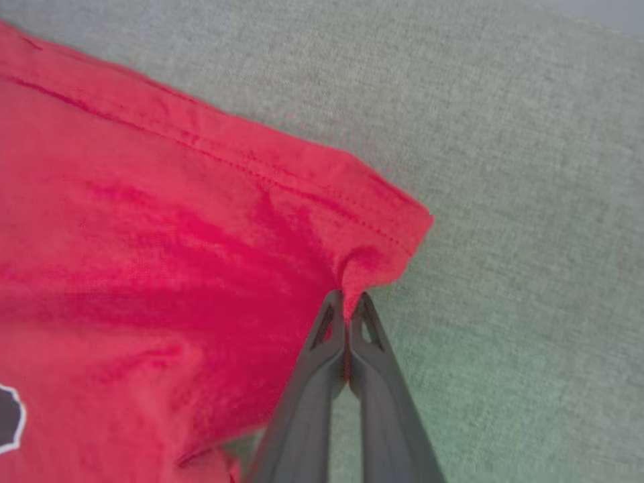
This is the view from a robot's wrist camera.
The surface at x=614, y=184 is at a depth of 0.128 m.
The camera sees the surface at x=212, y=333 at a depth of 0.132 m.
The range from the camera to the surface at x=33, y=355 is 0.146 m.
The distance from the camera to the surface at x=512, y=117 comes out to 0.135 m.
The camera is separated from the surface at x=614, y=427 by 0.121 m.
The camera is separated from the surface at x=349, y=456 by 0.129 m.
